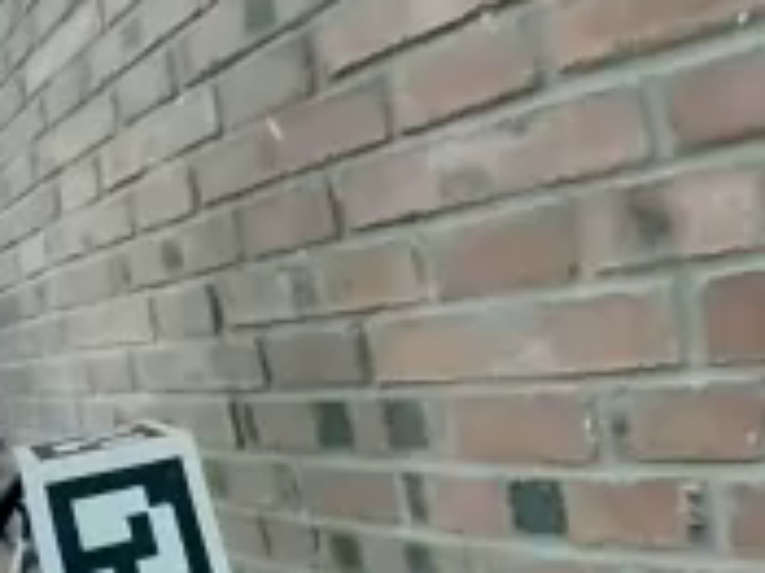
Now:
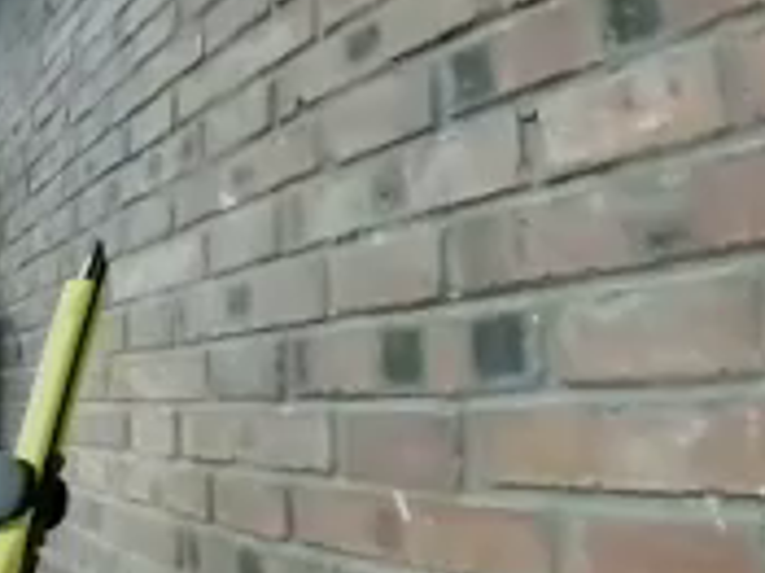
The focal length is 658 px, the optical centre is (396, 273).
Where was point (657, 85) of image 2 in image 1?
out of view
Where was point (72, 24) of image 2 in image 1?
out of view
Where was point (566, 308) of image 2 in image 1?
out of view
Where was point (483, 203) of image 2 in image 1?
out of view
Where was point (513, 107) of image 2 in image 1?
out of view
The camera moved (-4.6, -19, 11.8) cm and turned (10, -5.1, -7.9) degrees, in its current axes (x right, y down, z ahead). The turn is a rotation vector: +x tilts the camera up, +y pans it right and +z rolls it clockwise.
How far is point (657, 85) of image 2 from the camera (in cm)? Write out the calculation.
Same point in image 1: out of view, so can't triangulate
Estimated depth ≈ 33.2 cm
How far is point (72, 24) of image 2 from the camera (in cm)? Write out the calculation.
Same point in image 1: out of view, so can't triangulate
Estimated depth ≈ 100.3 cm
